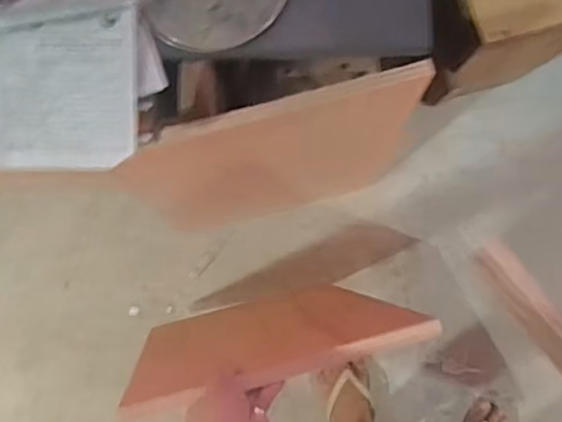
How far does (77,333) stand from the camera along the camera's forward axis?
1.358 metres

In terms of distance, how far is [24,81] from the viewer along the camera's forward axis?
2.021 ft

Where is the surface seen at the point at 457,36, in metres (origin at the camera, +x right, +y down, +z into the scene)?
(0.312, -0.314, 1.087)

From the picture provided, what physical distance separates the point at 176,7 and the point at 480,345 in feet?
3.458

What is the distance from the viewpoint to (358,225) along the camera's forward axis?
4.496ft

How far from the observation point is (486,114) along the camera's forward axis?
1.362 metres

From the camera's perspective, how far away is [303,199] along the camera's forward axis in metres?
1.334

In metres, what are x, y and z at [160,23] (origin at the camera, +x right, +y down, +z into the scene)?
(-0.130, -0.200, 0.624)

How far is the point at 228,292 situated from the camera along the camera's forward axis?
54.32 inches

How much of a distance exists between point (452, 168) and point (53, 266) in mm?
940

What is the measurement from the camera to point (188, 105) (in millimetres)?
779

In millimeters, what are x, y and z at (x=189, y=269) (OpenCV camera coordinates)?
(-216, 132, 1373)

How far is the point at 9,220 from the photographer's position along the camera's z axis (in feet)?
4.541

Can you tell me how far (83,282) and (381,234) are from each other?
27.09 inches

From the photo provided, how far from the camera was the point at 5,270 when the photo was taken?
1.376 meters
